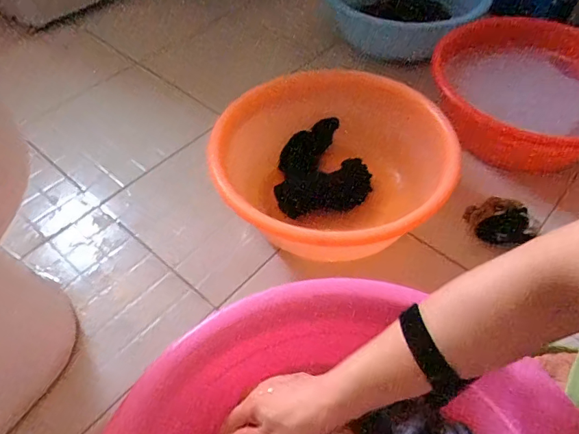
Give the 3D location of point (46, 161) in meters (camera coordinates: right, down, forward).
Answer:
(-0.458, -0.104, 0.848)

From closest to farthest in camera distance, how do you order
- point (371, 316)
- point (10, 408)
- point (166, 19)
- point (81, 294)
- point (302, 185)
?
1. point (371, 316)
2. point (10, 408)
3. point (81, 294)
4. point (302, 185)
5. point (166, 19)

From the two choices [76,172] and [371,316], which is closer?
[371,316]

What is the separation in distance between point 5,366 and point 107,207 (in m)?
0.30

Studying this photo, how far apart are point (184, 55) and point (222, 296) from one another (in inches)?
22.38

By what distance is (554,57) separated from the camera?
2.615 ft

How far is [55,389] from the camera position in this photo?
59.5 centimetres

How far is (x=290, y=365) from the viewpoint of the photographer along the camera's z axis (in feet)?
1.64

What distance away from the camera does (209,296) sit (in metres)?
0.67

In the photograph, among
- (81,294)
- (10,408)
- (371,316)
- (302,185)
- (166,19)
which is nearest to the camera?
(371,316)

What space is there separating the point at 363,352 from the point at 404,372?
0.04 meters

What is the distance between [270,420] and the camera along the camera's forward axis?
403 mm

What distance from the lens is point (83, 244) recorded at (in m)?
0.73

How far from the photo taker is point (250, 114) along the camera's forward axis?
0.85m

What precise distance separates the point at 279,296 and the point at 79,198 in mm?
497

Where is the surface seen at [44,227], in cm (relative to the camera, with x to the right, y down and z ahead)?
(-42.0, 1.8, 76.9)

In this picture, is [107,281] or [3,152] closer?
[3,152]

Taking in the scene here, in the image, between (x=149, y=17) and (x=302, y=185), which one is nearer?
(x=302, y=185)

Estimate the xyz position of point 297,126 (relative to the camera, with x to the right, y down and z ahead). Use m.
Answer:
(0.016, -0.170, 0.836)

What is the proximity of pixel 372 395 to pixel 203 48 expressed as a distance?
0.78 meters

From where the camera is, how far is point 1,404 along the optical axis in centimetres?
55.6

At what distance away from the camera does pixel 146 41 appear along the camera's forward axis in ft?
3.18

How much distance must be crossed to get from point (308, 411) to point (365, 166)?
47.0 centimetres
